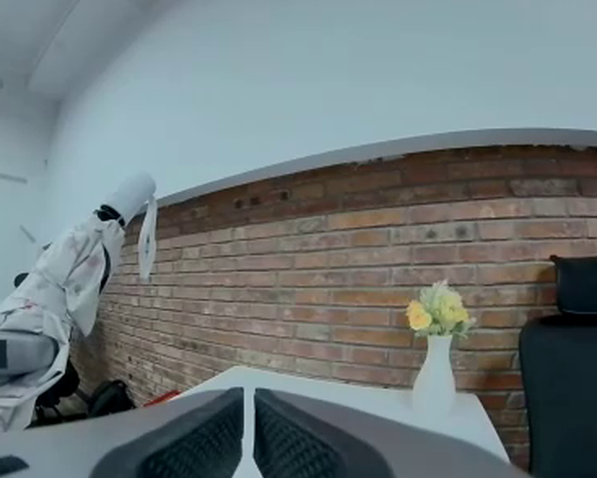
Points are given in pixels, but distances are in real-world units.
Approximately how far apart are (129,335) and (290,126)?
1371 millimetres

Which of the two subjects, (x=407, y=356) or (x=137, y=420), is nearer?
(x=137, y=420)

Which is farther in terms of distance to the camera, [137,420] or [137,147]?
[137,147]

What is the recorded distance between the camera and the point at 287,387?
2.254ft

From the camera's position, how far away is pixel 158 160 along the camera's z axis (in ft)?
3.172

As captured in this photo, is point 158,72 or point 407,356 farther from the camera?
point 158,72

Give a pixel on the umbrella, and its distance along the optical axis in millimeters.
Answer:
(57, 303), 124 millimeters

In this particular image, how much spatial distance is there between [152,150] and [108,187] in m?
0.435

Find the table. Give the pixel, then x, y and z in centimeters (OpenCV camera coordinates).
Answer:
[378, 404], at (23.3, 43.5, 58.3)

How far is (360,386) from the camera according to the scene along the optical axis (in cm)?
69.4

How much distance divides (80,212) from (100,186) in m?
0.327

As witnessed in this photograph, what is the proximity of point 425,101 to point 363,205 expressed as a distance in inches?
13.34

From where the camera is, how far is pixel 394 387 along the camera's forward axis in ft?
2.169

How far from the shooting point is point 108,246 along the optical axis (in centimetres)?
16.9

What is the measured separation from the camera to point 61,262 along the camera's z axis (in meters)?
0.134

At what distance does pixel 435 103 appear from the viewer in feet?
1.955

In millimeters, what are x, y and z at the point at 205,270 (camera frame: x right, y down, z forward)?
(-386, 130, 972)

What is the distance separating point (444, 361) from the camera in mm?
509

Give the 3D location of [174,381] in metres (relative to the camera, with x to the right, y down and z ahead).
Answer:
(-0.581, 0.691, 0.969)
